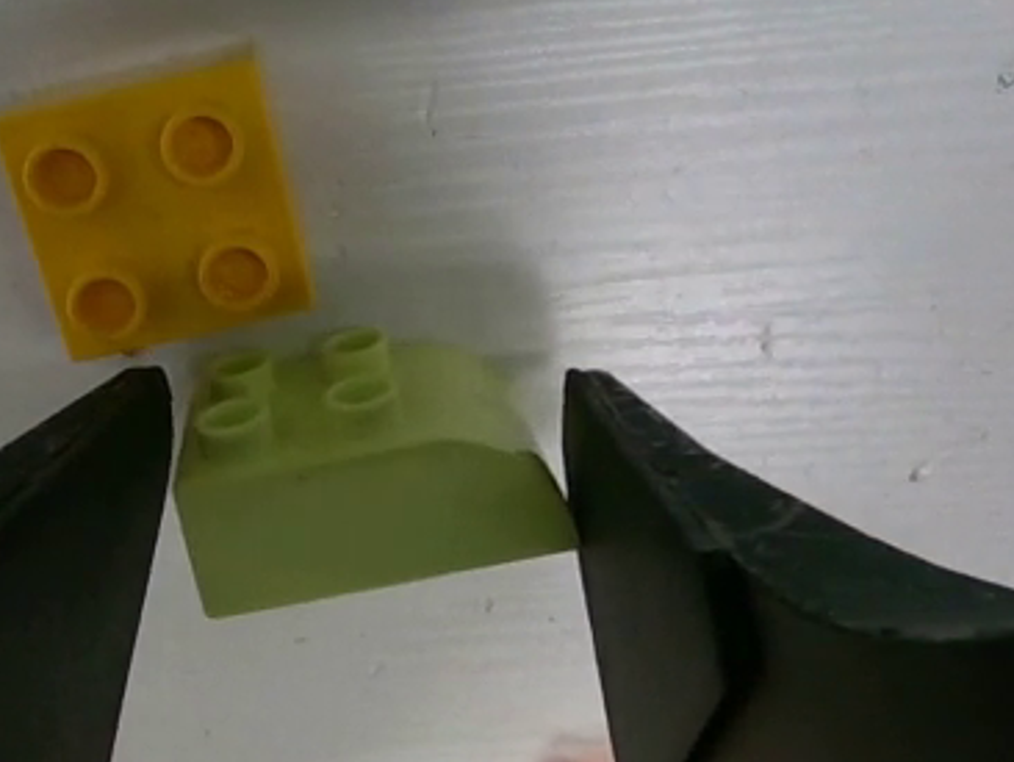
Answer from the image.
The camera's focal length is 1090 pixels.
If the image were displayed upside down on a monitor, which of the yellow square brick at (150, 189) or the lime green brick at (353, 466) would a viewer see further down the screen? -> the yellow square brick
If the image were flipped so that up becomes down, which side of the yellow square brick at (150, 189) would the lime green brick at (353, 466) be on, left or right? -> right
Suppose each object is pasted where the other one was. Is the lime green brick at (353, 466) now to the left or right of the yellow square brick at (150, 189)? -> left
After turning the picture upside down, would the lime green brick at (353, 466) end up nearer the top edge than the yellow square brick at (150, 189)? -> yes
